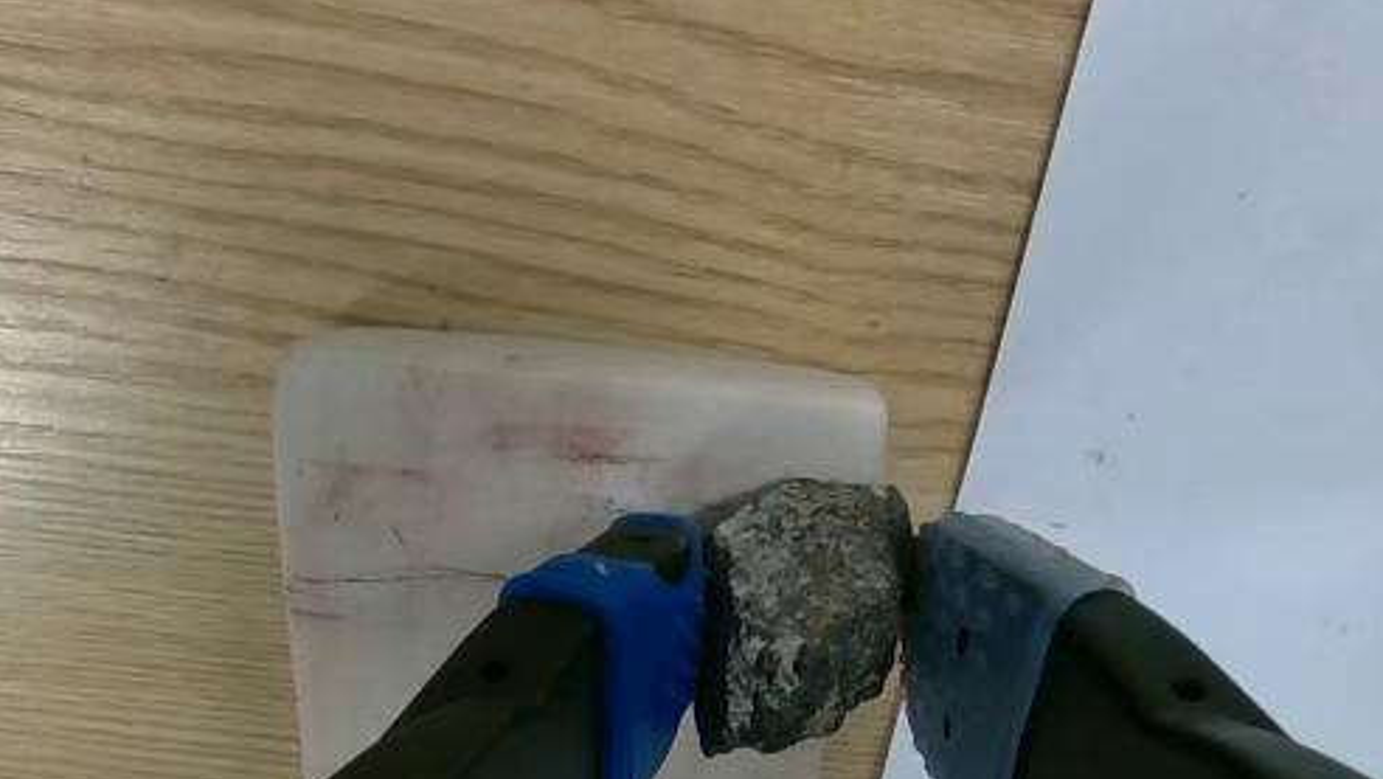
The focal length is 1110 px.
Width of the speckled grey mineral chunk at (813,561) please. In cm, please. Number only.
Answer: 2.2
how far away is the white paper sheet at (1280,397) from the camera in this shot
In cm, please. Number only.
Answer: 11.5
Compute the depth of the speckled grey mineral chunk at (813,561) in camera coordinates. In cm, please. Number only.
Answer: 12.3
